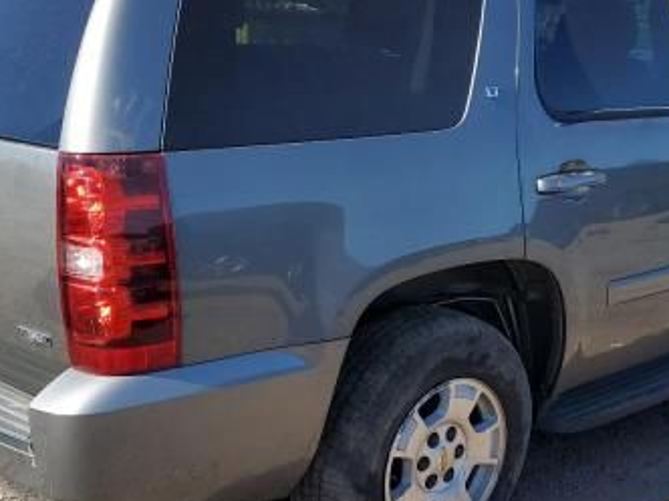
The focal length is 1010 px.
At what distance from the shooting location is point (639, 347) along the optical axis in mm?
3626

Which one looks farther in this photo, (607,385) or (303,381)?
(607,385)

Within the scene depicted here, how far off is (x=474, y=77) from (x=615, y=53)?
76 cm

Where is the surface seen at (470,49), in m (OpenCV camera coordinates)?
(0.40, -0.60, 2.97)

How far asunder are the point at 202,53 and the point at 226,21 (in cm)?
12

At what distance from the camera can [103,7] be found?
7.81 feet

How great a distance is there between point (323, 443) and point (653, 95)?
1.72m

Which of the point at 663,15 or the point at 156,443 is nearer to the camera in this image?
the point at 156,443

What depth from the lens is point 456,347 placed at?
2.95 metres

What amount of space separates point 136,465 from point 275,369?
0.41 metres

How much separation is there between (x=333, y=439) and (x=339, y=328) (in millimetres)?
375

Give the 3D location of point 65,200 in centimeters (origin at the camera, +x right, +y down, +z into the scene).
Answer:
(-62, -12, 233)

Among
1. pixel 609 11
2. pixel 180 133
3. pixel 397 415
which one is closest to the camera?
pixel 180 133

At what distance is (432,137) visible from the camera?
9.24ft

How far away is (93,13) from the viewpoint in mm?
2393

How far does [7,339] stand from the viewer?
261cm

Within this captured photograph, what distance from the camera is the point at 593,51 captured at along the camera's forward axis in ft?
11.0

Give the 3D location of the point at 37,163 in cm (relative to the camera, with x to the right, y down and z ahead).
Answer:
(-70, -20, 238)

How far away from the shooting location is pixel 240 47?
8.27ft

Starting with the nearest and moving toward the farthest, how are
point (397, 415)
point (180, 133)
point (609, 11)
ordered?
1. point (180, 133)
2. point (397, 415)
3. point (609, 11)

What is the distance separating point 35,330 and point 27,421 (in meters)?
0.23

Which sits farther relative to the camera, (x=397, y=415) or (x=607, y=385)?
(x=607, y=385)

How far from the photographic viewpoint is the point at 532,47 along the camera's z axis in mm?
3115
